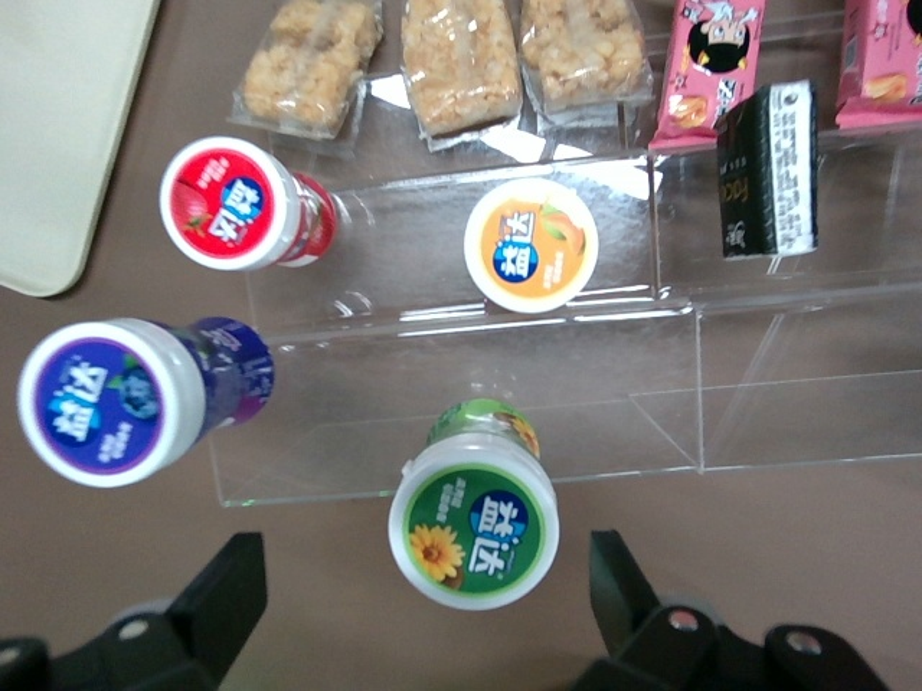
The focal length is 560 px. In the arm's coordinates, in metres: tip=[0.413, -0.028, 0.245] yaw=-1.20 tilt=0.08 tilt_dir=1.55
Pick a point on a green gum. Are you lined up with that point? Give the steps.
Green gum: pixel (474, 524)
Spot straight below the gripper: (441, 509)
Offset right in the picture ~ 0.010 m
Offset up in the picture ~ -0.006 m
Picture right, in the arm's axes = (cos(yaw), sin(yaw)) = (cos(-1.20), sin(-1.20)) = (0.362, -0.932)
Picture up, in the arm's axes = (-sin(yaw), cos(yaw)) = (0.932, 0.362)
Move = offset right * picture right + offset up * picture up = 0.010 * (0.362, -0.932) + (-0.006) * (0.932, 0.362) = (-0.002, -0.011) m
New position = tip + move = (0.413, -0.028) + (-0.002, -0.011) = (0.411, -0.039) m
Distance to move = sqrt((-0.002)**2 + (-0.011)**2) = 0.011 m
Lined up (within 0.02 m)? 0.011 < 0.02, so yes
